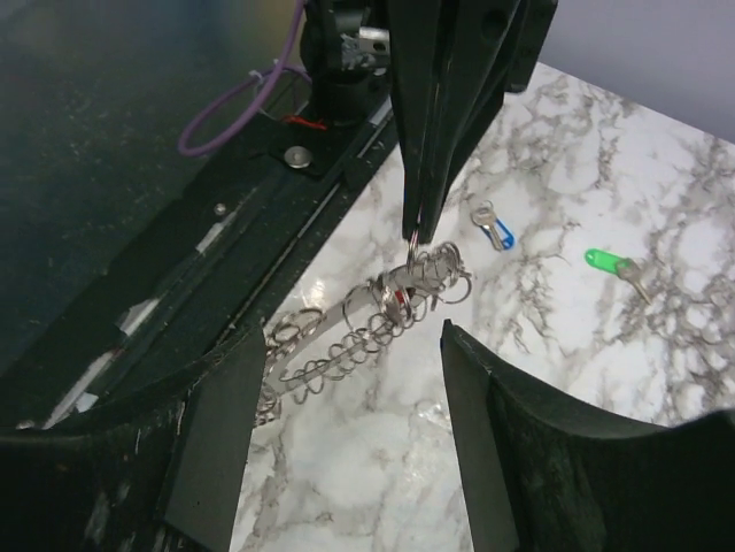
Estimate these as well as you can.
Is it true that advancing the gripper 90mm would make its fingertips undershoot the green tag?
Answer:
Yep.
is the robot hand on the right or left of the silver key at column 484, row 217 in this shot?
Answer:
Left.
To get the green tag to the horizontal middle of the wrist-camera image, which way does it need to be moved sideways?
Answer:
Left.
